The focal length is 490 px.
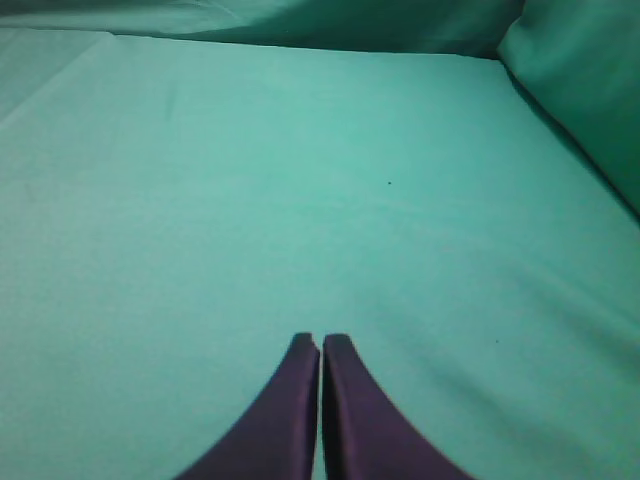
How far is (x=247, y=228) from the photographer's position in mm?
361

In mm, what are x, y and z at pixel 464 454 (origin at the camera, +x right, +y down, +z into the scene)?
(73, 120, 256)

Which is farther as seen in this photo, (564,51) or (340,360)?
(564,51)

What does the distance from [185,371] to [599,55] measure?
41.8 centimetres

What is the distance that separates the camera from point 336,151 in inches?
17.51

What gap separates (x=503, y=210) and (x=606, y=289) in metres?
0.09

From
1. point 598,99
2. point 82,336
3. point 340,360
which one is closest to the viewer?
point 340,360

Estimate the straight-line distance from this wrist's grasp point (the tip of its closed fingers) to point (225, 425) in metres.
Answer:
0.17

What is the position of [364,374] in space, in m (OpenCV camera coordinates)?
(0.008, 0.028, 0.089)

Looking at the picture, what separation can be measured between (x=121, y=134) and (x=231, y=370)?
26.0cm

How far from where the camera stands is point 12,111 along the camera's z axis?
456 millimetres

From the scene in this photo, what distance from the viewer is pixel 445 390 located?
0.911 feet

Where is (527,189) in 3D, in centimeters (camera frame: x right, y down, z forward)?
(17.4, -2.7, 41.8)

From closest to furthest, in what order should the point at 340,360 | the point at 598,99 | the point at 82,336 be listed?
1. the point at 340,360
2. the point at 82,336
3. the point at 598,99

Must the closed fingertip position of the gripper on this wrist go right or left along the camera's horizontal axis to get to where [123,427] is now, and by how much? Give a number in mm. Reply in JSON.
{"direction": "left", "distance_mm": 101}

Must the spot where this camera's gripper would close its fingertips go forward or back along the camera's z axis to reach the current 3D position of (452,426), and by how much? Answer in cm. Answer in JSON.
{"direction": "forward", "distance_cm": 14.4}

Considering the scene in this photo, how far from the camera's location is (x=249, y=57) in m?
0.56

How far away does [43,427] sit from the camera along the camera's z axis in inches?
9.89

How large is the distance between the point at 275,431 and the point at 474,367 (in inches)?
9.53

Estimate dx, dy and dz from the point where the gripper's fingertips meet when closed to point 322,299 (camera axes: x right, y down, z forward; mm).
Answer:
(1, 25, 196)

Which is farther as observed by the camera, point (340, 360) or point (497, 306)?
point (497, 306)

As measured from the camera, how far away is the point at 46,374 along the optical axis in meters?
0.27

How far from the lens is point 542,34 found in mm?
522

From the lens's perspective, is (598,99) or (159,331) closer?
(159,331)

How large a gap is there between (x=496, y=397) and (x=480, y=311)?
5.5 cm

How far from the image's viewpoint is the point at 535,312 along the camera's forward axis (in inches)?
12.41

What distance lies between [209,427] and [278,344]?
0.193 ft
